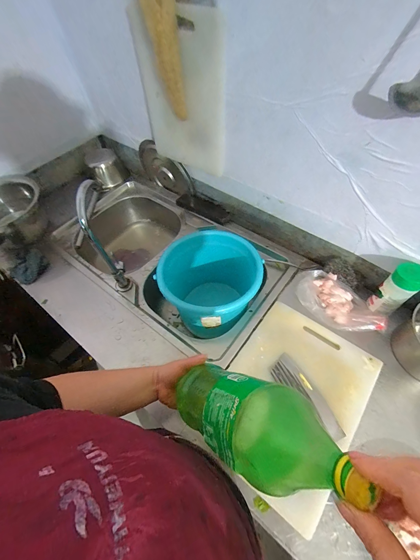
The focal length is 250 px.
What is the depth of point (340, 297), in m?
0.625
